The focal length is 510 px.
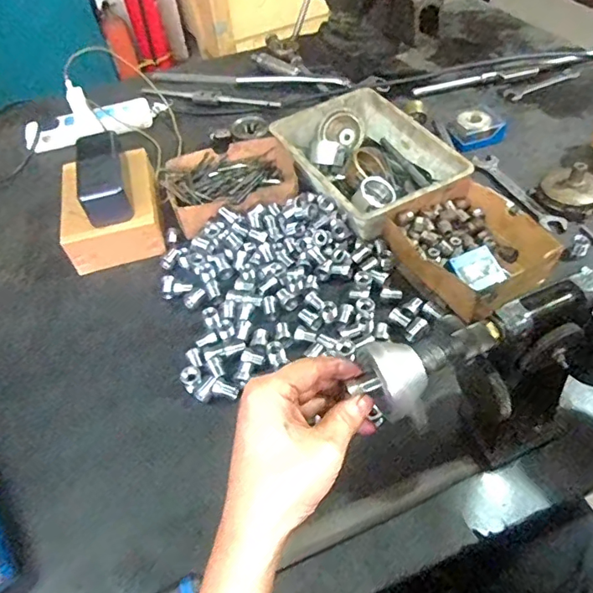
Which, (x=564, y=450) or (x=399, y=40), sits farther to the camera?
(x=399, y=40)

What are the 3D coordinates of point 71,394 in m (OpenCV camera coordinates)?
(-0.243, 0.106, 0.545)

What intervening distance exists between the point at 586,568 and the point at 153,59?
2381 millimetres

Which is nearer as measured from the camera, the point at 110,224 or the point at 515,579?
the point at 515,579

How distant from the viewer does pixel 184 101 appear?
93.7cm

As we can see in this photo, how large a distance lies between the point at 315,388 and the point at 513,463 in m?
0.237

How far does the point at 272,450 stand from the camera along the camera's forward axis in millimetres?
284

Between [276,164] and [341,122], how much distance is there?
0.115m

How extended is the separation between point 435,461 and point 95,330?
0.413 meters

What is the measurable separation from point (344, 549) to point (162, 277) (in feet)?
1.225

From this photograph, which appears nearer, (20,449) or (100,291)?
(20,449)

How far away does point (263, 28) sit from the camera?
6.894ft

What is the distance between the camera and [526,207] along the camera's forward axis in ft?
2.211

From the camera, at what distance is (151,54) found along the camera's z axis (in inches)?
87.84

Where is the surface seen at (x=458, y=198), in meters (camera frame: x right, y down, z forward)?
(0.208, -0.125, 0.649)

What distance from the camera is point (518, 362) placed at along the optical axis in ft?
1.248

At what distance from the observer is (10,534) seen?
437 millimetres

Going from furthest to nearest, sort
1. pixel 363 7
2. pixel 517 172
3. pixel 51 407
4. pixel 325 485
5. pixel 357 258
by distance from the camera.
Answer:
pixel 363 7 > pixel 517 172 > pixel 357 258 > pixel 51 407 > pixel 325 485

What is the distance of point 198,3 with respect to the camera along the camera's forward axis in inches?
82.29

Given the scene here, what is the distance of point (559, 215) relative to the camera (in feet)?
2.135

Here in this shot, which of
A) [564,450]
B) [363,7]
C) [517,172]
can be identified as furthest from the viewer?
[363,7]

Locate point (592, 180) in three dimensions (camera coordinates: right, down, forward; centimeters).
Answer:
(37.5, -14.7, 64.0)

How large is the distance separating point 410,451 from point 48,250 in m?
0.568
